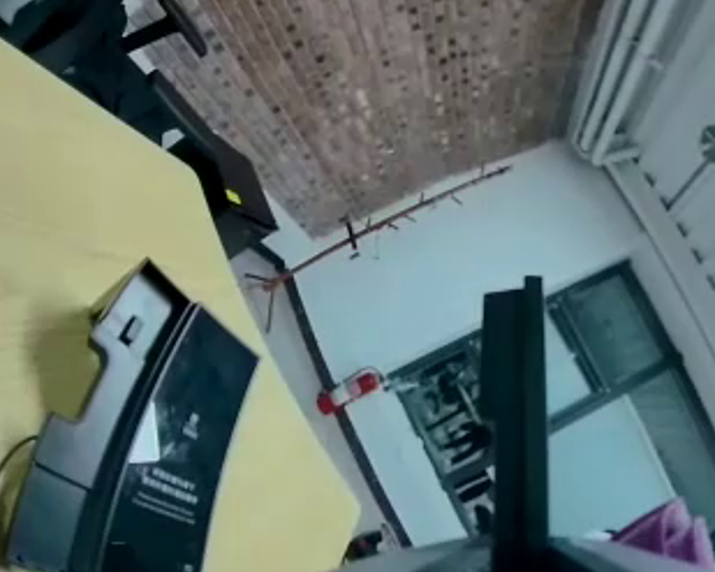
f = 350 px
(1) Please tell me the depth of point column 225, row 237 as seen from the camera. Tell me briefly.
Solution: The range from the camera to point column 225, row 237 is 1.44 m.
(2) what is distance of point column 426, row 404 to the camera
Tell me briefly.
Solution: The distance between the lens and point column 426, row 404 is 2.32 m.
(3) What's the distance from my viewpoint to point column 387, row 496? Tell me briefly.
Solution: The estimated depth of point column 387, row 496 from the camera is 2.06 m.
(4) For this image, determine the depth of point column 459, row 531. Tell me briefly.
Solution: In camera coordinates, point column 459, row 531 has a depth of 1.86 m.
